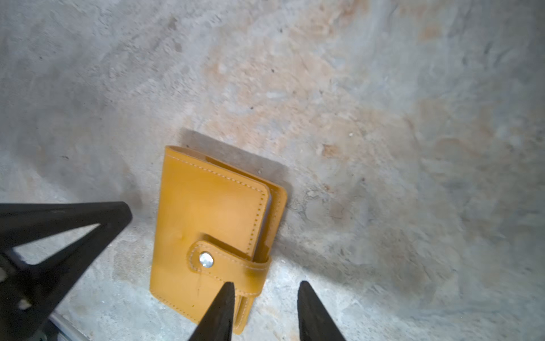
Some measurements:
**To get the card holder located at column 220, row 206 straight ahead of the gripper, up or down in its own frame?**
It's up.

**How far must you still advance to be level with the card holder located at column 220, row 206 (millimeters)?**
30 mm along the approach axis.

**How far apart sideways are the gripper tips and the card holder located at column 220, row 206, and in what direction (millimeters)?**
About 26 mm to the left.

